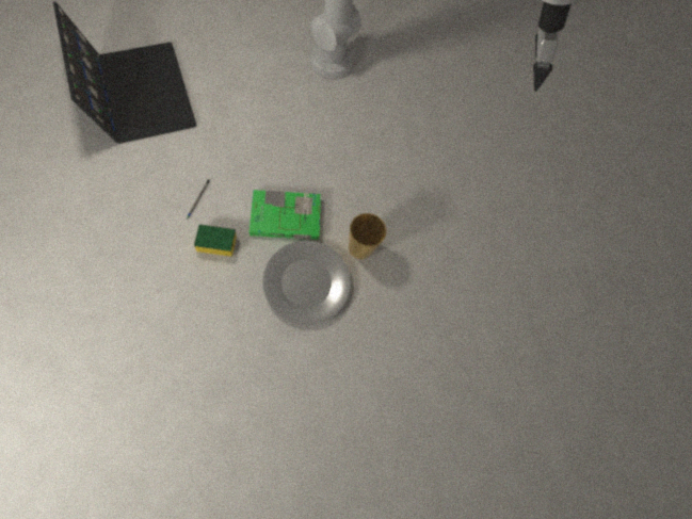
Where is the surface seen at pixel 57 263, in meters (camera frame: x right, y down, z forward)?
(-0.680, 0.010, 1.093)

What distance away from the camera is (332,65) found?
1370mm

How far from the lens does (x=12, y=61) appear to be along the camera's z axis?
1.276m

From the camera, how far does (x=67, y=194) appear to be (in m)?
1.158

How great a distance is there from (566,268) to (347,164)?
64.1 centimetres

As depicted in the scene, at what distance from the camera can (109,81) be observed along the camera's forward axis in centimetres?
127.8

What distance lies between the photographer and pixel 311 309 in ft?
3.702

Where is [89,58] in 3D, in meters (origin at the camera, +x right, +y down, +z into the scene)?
(-0.682, -0.535, 1.215)

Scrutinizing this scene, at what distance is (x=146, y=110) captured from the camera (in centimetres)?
126.1

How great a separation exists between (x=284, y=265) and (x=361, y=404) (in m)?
0.369

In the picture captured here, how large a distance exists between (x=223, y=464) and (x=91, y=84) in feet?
3.170

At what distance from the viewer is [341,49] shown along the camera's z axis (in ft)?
4.365

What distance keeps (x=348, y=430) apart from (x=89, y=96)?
0.998 m

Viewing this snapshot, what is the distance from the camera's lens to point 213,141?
1267 mm

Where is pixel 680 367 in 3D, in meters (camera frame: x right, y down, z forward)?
(0.821, 0.263, 1.207)

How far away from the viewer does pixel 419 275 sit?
3.950 feet

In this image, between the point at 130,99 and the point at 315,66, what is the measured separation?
1.736 ft
